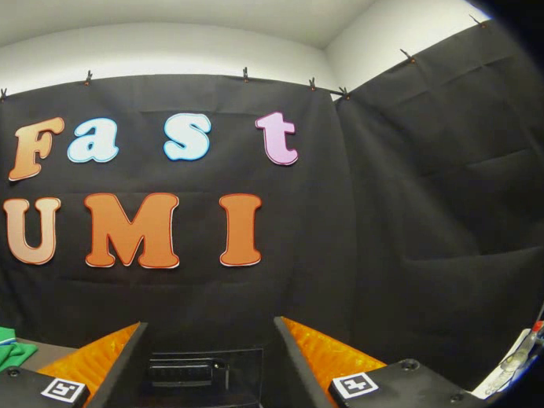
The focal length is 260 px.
So which is further, the point at (57, 52) or the tabletop at (45, 351)? Answer in a sentence.

That would be the point at (57, 52).

From this vantage point, how far off is the point at (58, 313)? Give it in cm. Tell me briefly.

69.4 centimetres or so.

The point at (188, 51) or the point at (362, 282), farther from camera? Answer in a sentence.

The point at (188, 51) is deeper.

